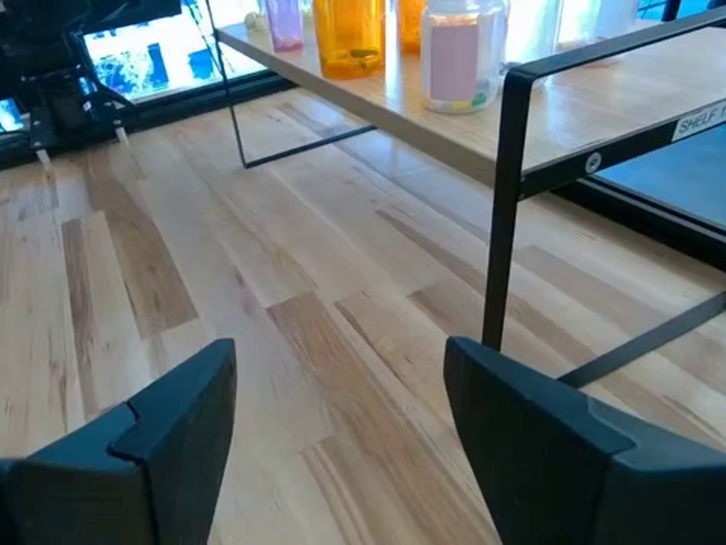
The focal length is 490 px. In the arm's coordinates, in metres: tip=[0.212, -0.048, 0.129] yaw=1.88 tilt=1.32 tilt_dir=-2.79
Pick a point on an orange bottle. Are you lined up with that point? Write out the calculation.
Orange bottle: pixel (363, 50)
Where the gripper would land if lowered vertically: below the image
Gap right in the image: about 0.026 m
Gap up in the image: about 0.220 m
Image right, in the arm's axes = (cos(yaw), sin(yaw)) = (cos(1.88), sin(1.88)) = (-0.304, 0.953)
Image up, in the arm's axes = (-sin(yaw), cos(yaw)) = (-0.953, -0.304)
Move = gap right * image right + gap up * image up = 0.026 * (-0.304, 0.953) + 0.220 * (-0.953, -0.304) = (-0.218, -0.042) m
Goal = tip + move = (0.212, -0.048) + (-0.218, -0.042) = (-0.006, -0.090) m
Distance to move = sqrt((-0.218)^2 + (-0.042)^2) = 0.222 m
Lined up (within 0.02 m)? 0.222 >= 0.02, so no
